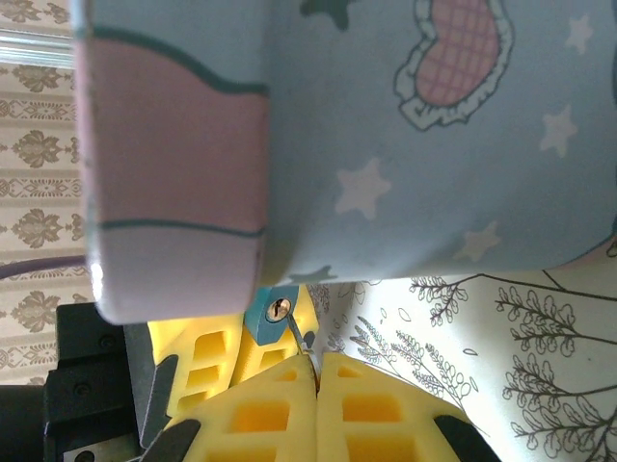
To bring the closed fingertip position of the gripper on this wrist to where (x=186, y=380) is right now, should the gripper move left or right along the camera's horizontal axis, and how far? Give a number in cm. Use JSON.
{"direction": "left", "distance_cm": 3.9}

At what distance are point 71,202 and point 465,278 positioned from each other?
740 mm

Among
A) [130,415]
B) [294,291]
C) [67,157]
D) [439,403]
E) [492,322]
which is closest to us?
[439,403]

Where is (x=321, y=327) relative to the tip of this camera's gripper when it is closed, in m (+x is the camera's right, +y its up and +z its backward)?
(0.004, -0.015, -0.101)

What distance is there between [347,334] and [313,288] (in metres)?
0.042

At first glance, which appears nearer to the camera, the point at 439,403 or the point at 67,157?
the point at 439,403

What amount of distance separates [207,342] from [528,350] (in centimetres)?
8.5

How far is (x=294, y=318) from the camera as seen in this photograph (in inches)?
4.92

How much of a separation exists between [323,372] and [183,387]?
56 millimetres

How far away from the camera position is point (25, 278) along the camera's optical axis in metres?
0.630

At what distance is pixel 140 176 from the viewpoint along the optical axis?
0.137ft

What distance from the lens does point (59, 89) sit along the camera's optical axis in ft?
2.244

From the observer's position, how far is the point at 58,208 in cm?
65.9

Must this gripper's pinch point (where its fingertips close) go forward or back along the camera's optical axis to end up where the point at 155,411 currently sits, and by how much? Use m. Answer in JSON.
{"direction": "forward", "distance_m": 0.019}

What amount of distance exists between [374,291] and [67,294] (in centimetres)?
68.0

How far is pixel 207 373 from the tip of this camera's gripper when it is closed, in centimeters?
4.4

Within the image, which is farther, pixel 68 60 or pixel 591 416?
pixel 68 60

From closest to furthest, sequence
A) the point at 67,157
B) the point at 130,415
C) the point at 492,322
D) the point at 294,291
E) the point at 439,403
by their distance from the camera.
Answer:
the point at 439,403, the point at 492,322, the point at 294,291, the point at 130,415, the point at 67,157

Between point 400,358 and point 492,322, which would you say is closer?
point 492,322

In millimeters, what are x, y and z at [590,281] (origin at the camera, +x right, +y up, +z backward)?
(51, -9, -68)

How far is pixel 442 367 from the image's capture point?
0.107 m

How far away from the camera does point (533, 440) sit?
0.263 feet

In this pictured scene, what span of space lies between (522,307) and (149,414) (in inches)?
4.19

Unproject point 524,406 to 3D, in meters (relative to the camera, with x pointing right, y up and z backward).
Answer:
(0.047, -0.039, -0.082)

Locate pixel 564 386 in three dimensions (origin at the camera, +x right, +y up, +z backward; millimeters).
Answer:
(50, -31, -73)

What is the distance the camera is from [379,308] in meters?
0.139

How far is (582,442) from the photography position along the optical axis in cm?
7.1
